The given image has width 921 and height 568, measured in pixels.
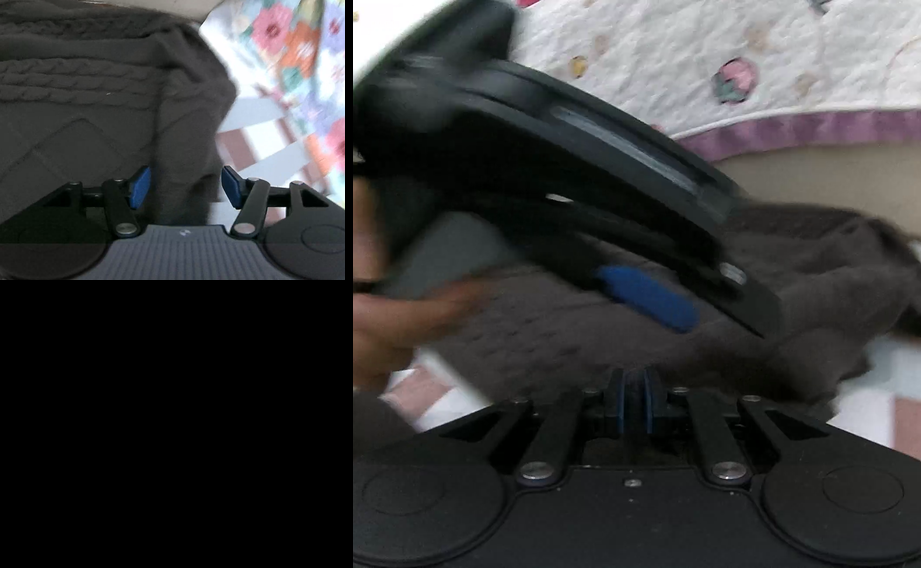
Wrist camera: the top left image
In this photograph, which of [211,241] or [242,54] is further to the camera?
[242,54]

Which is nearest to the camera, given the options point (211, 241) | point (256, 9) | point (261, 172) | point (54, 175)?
point (211, 241)

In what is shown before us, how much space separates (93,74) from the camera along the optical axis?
0.789 feet

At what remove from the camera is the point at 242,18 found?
0.44 metres

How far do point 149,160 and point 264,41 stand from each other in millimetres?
504

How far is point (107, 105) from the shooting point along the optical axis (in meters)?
0.24

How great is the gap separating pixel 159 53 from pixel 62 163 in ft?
0.68

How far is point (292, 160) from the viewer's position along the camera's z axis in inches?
15.42

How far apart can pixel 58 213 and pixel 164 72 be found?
259 millimetres

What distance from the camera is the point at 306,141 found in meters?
0.43

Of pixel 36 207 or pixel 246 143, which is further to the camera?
pixel 246 143

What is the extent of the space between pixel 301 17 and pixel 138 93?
0.55 m

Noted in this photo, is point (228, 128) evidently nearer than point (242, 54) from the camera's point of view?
Yes

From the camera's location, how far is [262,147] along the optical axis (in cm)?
36.0

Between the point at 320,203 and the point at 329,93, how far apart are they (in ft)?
1.84

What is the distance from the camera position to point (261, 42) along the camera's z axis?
50.1 cm

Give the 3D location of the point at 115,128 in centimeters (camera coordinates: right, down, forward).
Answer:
(-6.7, -1.3, 23.0)

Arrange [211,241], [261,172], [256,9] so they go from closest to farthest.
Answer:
[211,241], [261,172], [256,9]

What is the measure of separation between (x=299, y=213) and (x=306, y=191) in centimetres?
2.0

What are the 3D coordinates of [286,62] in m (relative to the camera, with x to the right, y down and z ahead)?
(0.346, -0.233, 0.511)

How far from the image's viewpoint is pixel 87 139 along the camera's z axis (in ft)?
0.69

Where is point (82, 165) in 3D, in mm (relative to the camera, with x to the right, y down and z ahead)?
(-95, 27, 196)

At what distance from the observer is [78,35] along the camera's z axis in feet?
0.83
